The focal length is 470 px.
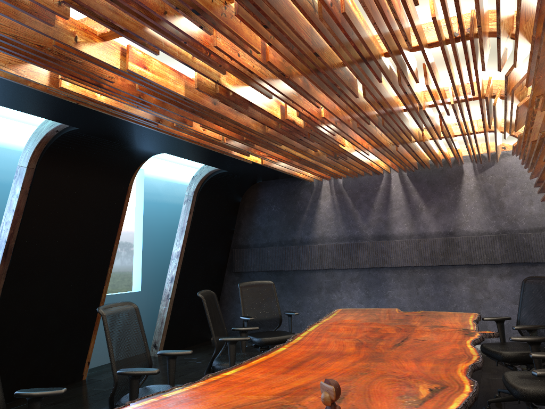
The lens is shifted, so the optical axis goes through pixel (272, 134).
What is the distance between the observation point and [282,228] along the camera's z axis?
30.1 ft

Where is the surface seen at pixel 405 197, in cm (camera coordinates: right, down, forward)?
(236, 112, 830)

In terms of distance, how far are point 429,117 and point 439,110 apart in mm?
221

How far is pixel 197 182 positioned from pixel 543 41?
21.0 ft

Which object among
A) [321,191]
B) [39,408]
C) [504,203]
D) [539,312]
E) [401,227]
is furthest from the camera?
[321,191]

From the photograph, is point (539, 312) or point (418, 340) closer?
point (418, 340)

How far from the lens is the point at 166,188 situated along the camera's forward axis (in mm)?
9524

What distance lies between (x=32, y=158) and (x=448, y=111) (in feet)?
15.3

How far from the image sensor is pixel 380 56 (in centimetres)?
366

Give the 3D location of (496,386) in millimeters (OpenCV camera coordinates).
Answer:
(2550, 2867, 5305)

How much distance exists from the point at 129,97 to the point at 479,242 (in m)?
6.20

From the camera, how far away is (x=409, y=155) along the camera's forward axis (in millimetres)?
7508

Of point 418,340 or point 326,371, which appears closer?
point 326,371

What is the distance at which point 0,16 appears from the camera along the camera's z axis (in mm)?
2877

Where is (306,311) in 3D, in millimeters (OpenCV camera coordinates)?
(634, 3265, 8623)

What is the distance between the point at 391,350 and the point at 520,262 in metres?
4.91

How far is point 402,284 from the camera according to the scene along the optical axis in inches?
315

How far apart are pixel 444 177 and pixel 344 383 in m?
6.08

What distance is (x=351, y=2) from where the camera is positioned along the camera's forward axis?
2.98 meters

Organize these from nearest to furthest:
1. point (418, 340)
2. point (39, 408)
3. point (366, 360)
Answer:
1. point (39, 408)
2. point (366, 360)
3. point (418, 340)

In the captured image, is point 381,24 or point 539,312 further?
point 539,312

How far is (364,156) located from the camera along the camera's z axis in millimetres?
6849

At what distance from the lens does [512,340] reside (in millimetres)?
3776
